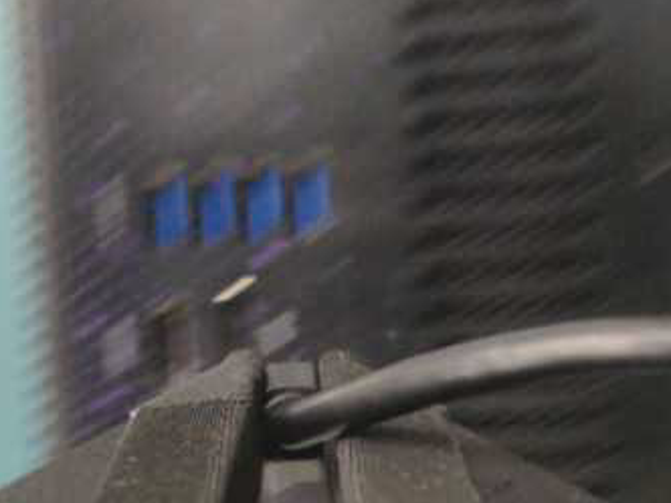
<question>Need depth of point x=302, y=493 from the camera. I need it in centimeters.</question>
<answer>22.1cm</answer>
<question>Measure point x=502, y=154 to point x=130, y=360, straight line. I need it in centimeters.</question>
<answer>7.2cm</answer>
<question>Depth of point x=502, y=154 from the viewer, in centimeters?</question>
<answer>22.1cm</answer>
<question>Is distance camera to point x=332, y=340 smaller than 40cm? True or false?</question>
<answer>True</answer>
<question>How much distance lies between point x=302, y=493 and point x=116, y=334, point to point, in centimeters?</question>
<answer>4.2cm</answer>
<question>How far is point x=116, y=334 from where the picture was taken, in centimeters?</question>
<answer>22.6cm</answer>
